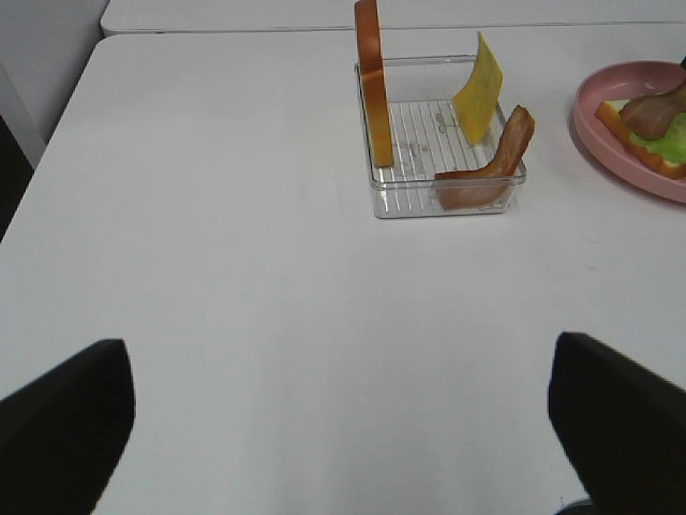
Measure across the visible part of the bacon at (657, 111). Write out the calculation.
Actual size ≈ 4.0 cm
Opposite edges: (651, 94), (665, 131)
Size in the image = √((665 - 651)² + (131 - 94)²) = 40 px
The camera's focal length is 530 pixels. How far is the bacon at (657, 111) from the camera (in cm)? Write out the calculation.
Distance = focal length × actual size / size in the image = 530 × 4.0 / 40 = 53.0 cm
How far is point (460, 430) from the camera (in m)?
0.357
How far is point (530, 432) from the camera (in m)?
0.357
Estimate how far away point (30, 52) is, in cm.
56.1
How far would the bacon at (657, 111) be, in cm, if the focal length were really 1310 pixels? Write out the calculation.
Distance = focal length × actual size / size in the image = 1310 × 4.0 / 40 = 131.0 cm
